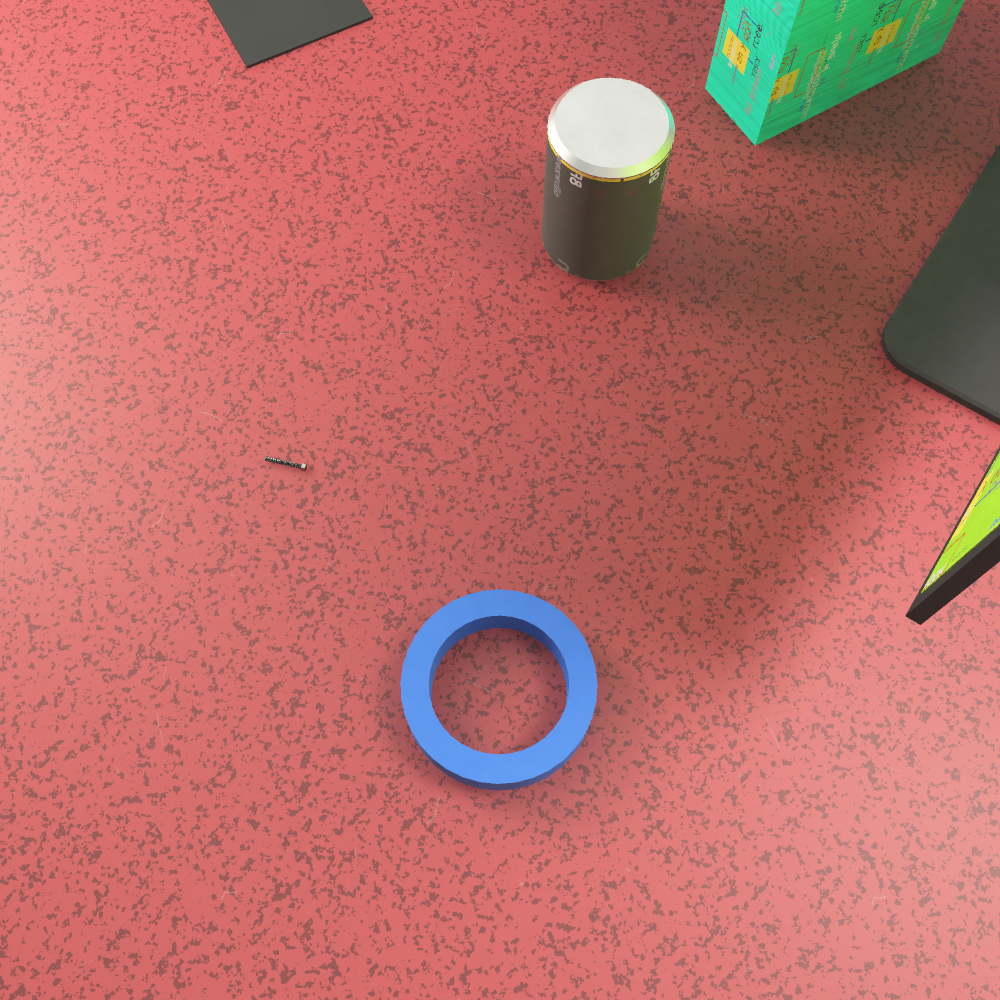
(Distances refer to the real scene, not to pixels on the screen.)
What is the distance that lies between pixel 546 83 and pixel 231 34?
23.4 centimetres

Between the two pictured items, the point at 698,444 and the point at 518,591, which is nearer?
the point at 518,591

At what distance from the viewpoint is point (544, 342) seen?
702mm

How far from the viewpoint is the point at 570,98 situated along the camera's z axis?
0.639 m

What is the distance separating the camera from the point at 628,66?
79.2 cm

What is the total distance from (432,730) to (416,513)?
0.450 ft

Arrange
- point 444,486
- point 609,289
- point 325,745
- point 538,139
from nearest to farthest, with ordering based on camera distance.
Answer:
point 325,745 < point 444,486 < point 609,289 < point 538,139

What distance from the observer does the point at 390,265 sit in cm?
72.5

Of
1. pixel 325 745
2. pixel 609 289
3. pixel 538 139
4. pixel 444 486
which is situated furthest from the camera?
pixel 538 139

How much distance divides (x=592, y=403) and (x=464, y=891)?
29.8 cm

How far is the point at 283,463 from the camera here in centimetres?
66.6

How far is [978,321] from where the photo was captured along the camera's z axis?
697 millimetres

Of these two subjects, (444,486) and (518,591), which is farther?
(444,486)

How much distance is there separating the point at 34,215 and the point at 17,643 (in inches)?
11.84

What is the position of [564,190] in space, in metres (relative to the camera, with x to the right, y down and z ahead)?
(0.038, -0.183, 0.649)

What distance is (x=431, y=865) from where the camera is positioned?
57.8 centimetres

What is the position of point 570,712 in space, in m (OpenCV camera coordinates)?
(0.038, 0.114, 0.586)

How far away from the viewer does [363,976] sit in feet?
1.829

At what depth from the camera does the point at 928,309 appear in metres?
0.700

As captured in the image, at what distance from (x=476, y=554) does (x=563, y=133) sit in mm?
248

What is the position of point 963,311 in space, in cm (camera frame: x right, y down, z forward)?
(29.6, -12.0, 70.0)

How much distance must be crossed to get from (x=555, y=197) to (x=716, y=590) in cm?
25.5
